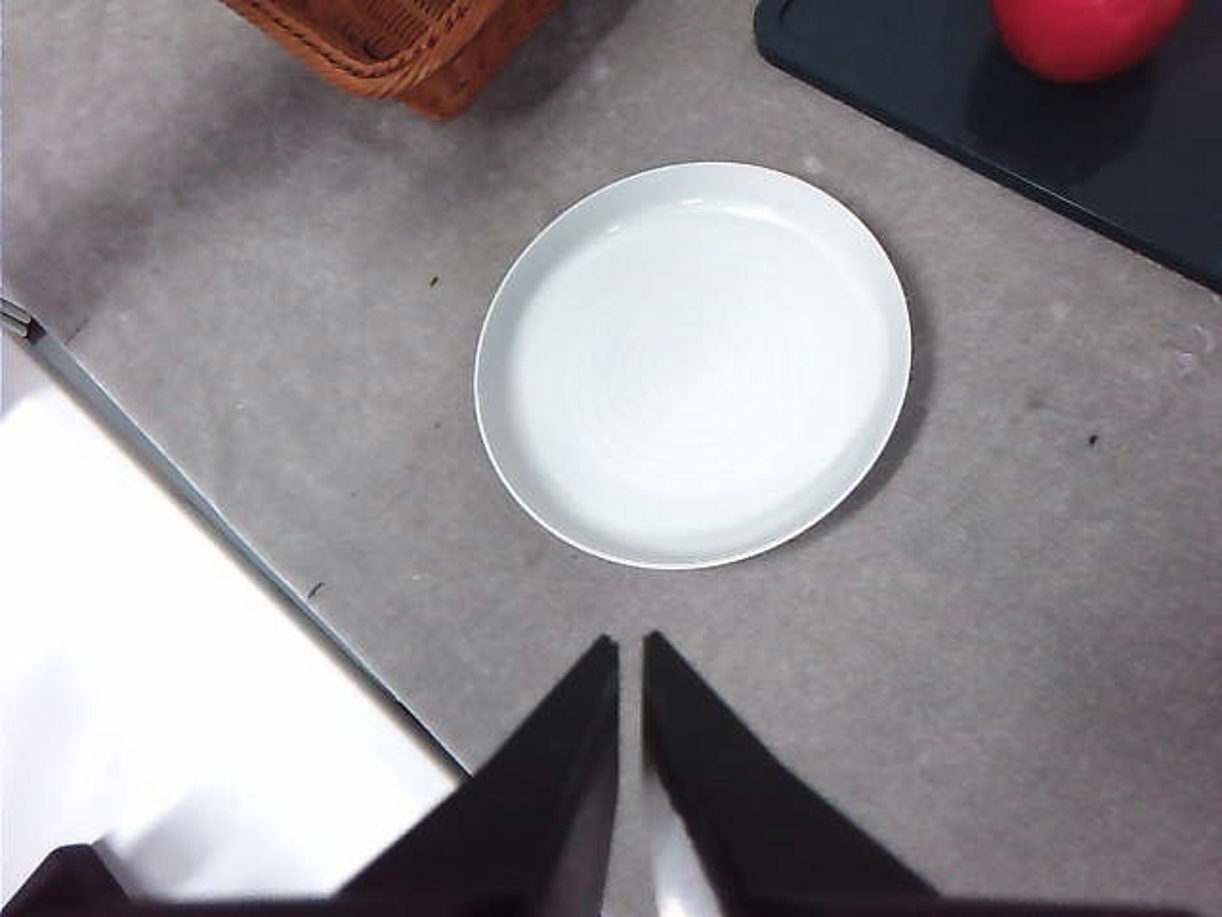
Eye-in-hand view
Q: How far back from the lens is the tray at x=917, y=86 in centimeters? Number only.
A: 39.1
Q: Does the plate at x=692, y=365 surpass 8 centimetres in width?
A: yes
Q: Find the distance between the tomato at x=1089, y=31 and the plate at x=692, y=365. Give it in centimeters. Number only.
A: 19.8
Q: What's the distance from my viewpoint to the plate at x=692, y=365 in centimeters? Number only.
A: 37.5
